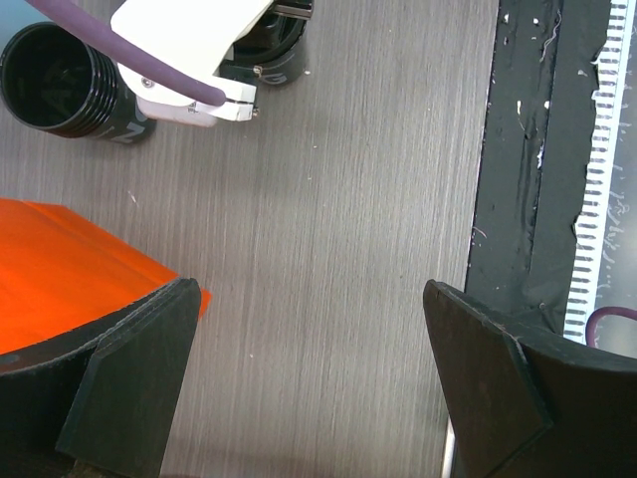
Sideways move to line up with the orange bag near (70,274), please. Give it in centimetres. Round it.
Maybe 18 centimetres to the left.
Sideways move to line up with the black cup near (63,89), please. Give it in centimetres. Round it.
Maybe 24 centimetres to the left.
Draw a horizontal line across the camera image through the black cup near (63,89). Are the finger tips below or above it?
In the camera image, the finger tips are below the black cup near (63,89).
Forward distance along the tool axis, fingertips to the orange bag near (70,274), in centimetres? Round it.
Around 8 centimetres to go.
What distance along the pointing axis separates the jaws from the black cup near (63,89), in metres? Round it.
0.27 metres ahead.
